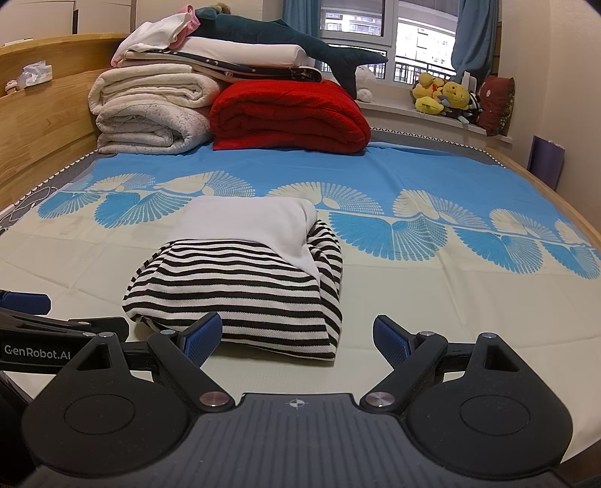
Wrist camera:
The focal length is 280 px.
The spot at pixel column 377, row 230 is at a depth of 0.546 meters.
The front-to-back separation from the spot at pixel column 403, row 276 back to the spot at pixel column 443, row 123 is 0.818 meters.
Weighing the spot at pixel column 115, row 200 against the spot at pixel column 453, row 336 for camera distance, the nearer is the spot at pixel column 453, row 336.
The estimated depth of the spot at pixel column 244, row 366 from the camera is 0.292 meters.
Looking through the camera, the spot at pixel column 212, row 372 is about 0.281 meters away.
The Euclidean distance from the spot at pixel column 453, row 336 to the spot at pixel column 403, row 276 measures 0.134 meters.
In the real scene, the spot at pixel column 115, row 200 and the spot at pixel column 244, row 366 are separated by 0.598 meters, point to point.
